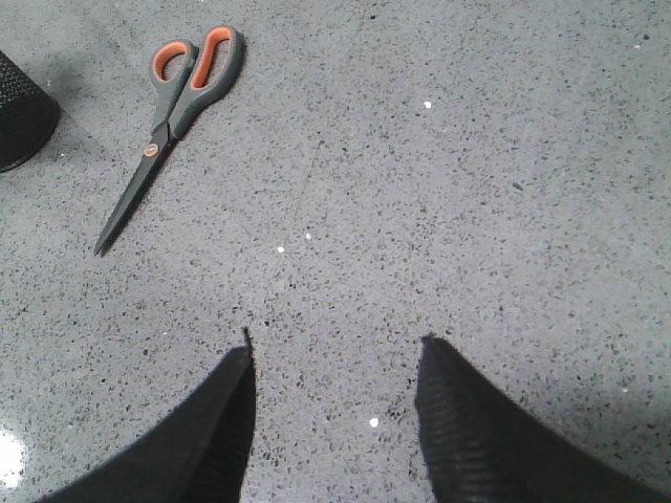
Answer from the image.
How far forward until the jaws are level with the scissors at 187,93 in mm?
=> 293 mm.
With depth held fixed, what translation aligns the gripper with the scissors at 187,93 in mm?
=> Left: 107 mm / up: 39 mm.
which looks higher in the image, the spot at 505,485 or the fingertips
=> The fingertips.
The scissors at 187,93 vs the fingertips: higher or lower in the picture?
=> Higher.
